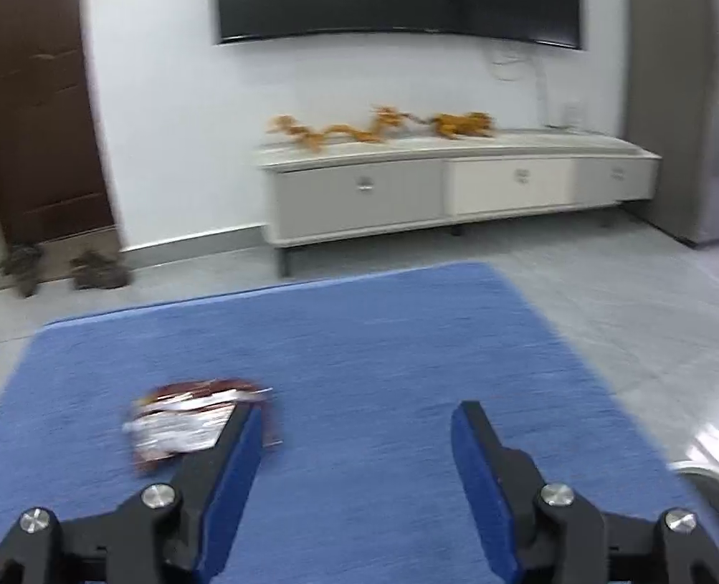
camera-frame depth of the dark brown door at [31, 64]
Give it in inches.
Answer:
60 inches
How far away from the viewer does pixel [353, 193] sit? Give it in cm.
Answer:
143 centimeters
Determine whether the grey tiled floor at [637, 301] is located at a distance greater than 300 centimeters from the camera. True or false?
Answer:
False
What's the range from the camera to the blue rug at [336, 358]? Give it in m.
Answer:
0.41 meters
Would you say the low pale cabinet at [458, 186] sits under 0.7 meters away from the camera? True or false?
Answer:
False
